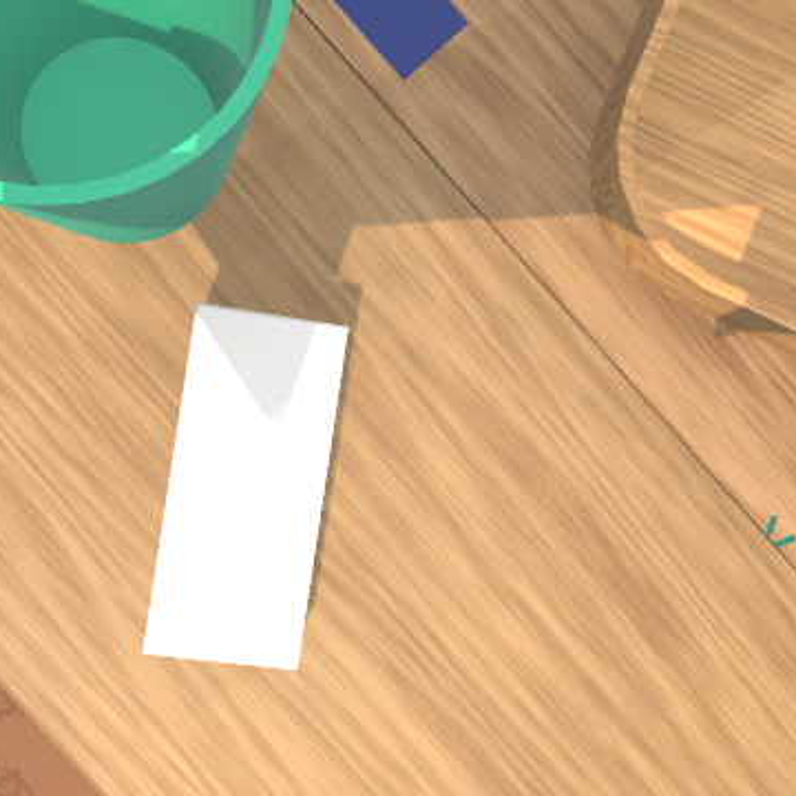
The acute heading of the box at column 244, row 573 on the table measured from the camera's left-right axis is 82°.
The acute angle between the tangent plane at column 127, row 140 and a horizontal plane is 0°.
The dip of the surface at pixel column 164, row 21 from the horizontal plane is 83°.
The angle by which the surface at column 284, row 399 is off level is 0°.
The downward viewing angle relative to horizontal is 81°.
